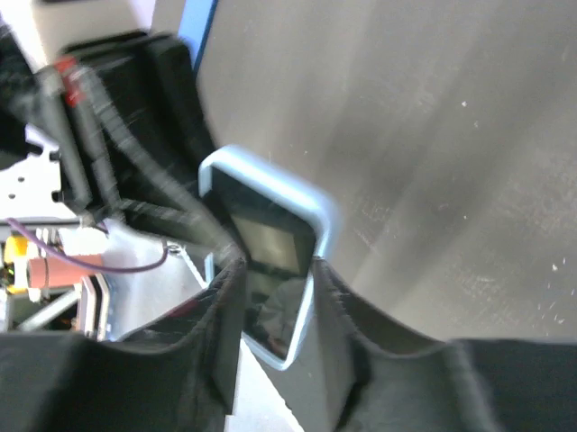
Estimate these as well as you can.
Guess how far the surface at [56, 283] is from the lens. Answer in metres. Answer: 0.712 m.
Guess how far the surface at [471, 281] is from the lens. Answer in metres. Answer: 0.225 m.
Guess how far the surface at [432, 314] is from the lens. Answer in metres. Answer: 0.245 m.
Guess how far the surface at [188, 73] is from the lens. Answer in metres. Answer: 0.188 m.
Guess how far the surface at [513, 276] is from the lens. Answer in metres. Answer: 0.208 m.
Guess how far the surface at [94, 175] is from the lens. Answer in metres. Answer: 0.201 m.
